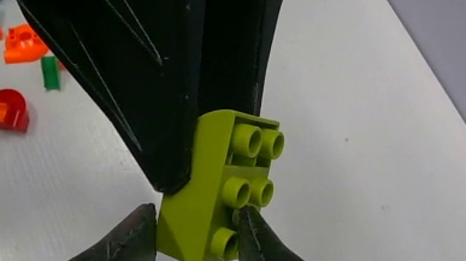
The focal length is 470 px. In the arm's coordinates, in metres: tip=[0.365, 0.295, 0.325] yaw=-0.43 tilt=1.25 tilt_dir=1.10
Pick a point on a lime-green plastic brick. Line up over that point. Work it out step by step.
Lime-green plastic brick: at (236, 144)
Where the gripper would land: (195, 215)
Gap right in the picture ≈ 0.010 m
Gap up in the picture ≈ 0.017 m
Picture right, in the arm's axes = (cos(yaw), sin(yaw)) = (cos(-0.43), sin(-0.43)) = (0.909, -0.417)
Picture up, in the arm's axes = (-sin(yaw), cos(yaw)) = (0.417, 0.909)
Move = gap right × picture right + gap up × picture up = 0.010 × (0.909, -0.417) + 0.017 × (0.417, 0.909) = (0.016, 0.011) m
Target = tip + move = (0.365, 0.295) + (0.016, 0.011) = (0.381, 0.306) m
Length of the move = √(0.016² + 0.011²) = 0.019 m
Lined up before the move (within 0.02 m)? 0.019 < 0.02, so yes
